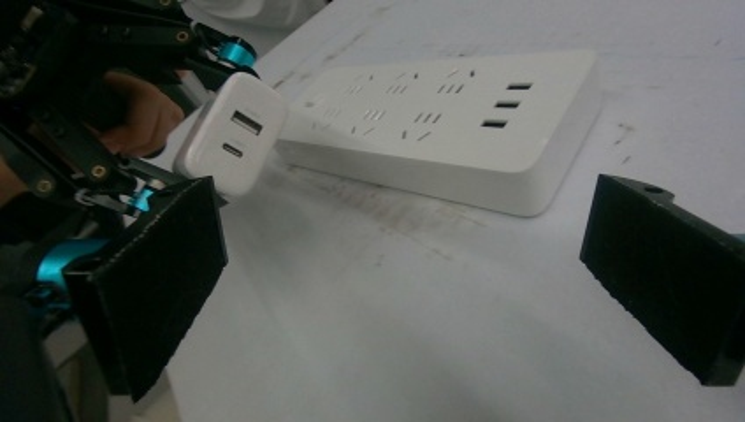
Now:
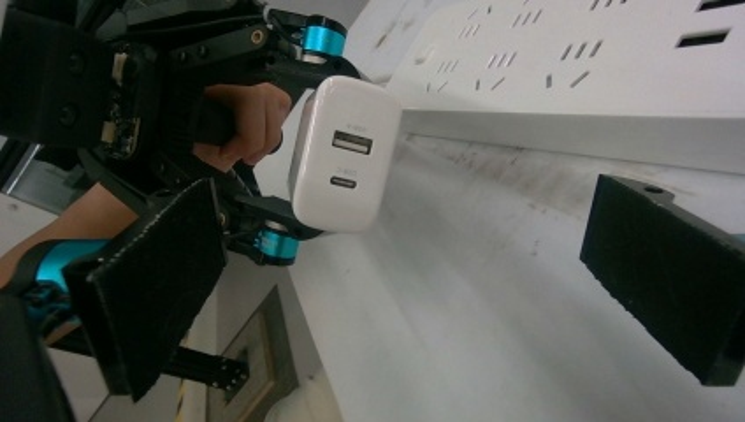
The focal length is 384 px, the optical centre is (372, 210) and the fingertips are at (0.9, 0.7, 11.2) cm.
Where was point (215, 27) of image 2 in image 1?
[142, 19]
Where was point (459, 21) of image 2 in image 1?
[346, 81]
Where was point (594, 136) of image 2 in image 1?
[430, 178]
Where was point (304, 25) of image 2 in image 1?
[224, 41]
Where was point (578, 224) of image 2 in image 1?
[414, 243]
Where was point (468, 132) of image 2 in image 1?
[341, 168]
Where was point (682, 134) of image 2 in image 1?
[480, 181]
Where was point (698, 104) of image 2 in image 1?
[487, 162]
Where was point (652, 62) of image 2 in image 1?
[467, 133]
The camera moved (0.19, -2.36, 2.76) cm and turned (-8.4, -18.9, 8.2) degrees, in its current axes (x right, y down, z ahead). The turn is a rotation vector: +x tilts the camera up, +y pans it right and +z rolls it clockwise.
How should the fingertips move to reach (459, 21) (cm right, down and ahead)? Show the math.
Match in image 1: (346, 81)
Lens distortion: small
With the camera's turn undone = (346, 81) rotated by (8.4, 18.9, -8.2) degrees = (453, 6)
Shift in y = 6 - 21 = -15 px
Pixels from centre = 6 - 210 = -204 px
Depth = (focal length * move down - pixels from centre * move ahead) / shift = (384 * (-2.36) - (-204) * 2.76) / (-15) = (-906.24 - (-563.04)) / (-15) = -343.2 / (-15) = 22.9 cm
Right of the camera = (x - centre x) * depth / focal length = (459 - 372) * 22.9 / 384 = 5.2 cm
Down from the camera = (y - centre y) * depth / focal length = (21 - 210) * 22.9 / 384 = -11.3 cm
From the fingertips = (right, down, depth) - fingertips = (5.2, -11.3, 22.9) - (0.9, 0.7, 11.2) = (4.3, -12.0, 11.7) cm
Between the fingers? no
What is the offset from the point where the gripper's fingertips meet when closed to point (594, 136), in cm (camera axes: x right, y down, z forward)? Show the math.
Match in image 1: (430, 178)
Lens distortion: small
With the camera's turn undone = (430, 178) rotated by (8.4, 18.9, -8.2) degrees = (565, 94)
Shift in y = 94 - 136 = -42 px
Pixels from centre = 94 - 210 = -116 px
Depth = (focal length * move down - pixels from centre * move ahead) / shift = (384 * (-2.36) - (-116) * 2.76) / (-42) = (-906.24 - (-320.16)) / (-42) = -586.08 / (-42) = 14.0 cm
Right of the camera = (x - centre x) * depth / focal length = (594 - 372) * 14.0 / 384 = 8.1 cm
Down from the camera = (y - centre y) * depth / focal length = (136 - 210) * 14.0 / 384 = -2.7 cm
From the fingertips = (right, down, depth) - fingertips = (8.1, -2.7, 14.0) - (0.9, 0.7, 11.2) = (7.2, -3.4, 2.8) cm
Between the fingers? no
